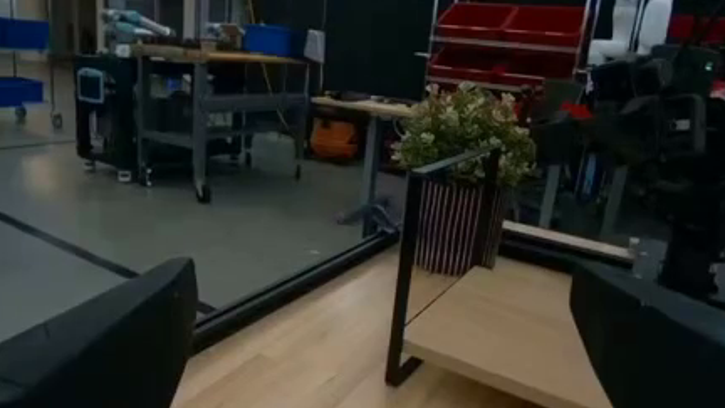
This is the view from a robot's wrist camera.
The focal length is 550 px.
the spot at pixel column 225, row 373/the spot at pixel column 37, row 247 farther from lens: spot at pixel column 37, row 247
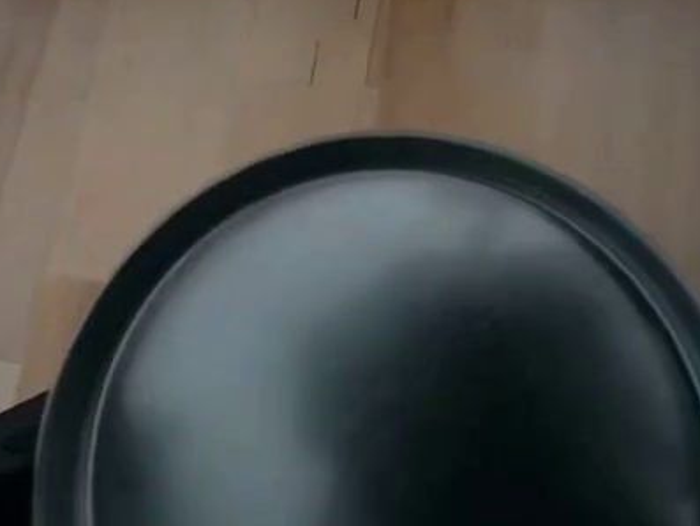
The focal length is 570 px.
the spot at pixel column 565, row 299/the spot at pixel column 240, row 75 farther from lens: spot at pixel column 240, row 75
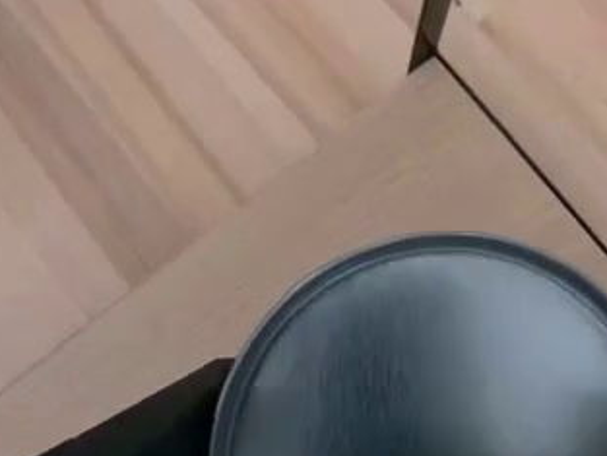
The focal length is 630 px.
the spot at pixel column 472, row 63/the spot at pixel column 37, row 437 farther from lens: spot at pixel column 472, row 63
